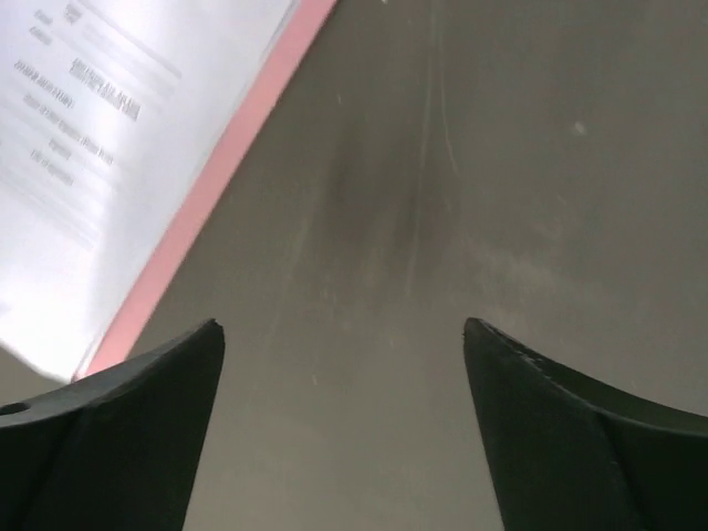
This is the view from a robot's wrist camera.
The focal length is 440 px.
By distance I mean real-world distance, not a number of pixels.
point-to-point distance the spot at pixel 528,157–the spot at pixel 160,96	19.7 cm.
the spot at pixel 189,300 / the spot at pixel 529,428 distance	21.9 cm.
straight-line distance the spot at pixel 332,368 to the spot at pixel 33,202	20.9 cm.
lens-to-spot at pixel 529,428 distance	9.6 cm.
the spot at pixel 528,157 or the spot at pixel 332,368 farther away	The spot at pixel 332,368.
